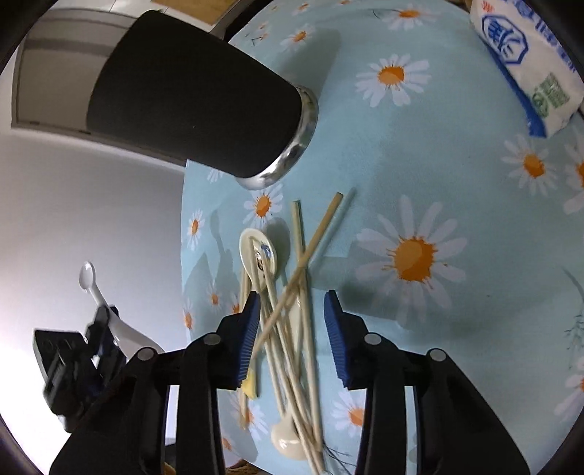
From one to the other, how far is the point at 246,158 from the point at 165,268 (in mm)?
1343

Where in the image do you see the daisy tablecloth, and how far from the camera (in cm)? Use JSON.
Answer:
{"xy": [456, 164], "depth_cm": 9.1}

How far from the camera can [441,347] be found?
0.09 meters

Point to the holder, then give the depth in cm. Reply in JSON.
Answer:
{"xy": [190, 102], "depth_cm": 11.1}

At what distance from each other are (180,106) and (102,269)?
1.32 meters

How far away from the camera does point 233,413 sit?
0.19 metres

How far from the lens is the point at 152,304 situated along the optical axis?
1.11m

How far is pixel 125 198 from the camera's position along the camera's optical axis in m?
1.16

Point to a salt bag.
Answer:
[526,62]

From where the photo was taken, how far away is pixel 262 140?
0.522 ft

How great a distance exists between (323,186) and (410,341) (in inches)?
4.50

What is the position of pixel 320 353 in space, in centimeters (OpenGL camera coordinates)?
(2.0, -7.4, -13.5)

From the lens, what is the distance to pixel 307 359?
0.14 metres

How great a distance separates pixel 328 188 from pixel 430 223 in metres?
0.07

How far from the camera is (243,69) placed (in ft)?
0.40

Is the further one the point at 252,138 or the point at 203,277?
the point at 203,277

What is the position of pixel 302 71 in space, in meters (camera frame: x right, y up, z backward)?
(0.014, 0.183, -0.188)

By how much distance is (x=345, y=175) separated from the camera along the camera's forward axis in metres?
0.14

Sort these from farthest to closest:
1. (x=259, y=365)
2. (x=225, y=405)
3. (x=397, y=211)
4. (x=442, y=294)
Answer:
(x=225, y=405) → (x=259, y=365) → (x=397, y=211) → (x=442, y=294)

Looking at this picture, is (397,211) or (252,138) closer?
(397,211)
